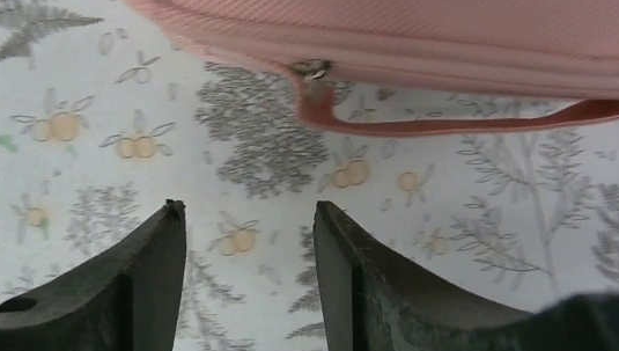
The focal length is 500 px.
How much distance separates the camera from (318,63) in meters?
0.139

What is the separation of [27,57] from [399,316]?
0.202 metres

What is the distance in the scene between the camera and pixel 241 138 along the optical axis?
8.74 inches

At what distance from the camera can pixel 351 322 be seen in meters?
0.093

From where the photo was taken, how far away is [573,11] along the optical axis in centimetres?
13.9

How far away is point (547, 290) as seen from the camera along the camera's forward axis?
0.829ft

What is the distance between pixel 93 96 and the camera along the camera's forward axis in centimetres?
21.0

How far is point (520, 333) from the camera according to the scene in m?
0.043

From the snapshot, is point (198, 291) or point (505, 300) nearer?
point (198, 291)

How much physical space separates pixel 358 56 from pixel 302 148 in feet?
0.314

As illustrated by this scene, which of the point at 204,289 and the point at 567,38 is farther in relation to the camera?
the point at 204,289

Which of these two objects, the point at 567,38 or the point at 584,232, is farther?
the point at 584,232

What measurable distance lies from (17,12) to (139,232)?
149mm

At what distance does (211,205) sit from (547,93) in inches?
5.46

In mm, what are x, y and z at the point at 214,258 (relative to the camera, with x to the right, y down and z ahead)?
(-44, 38, 227)

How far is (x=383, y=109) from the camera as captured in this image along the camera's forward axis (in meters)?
0.230

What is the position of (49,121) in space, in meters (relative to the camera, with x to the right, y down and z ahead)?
(-0.115, -0.024, 0.208)

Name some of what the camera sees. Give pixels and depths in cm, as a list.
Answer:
- pink strap (471,126): 23.5 cm
- zip puller (314,72): 14.3 cm
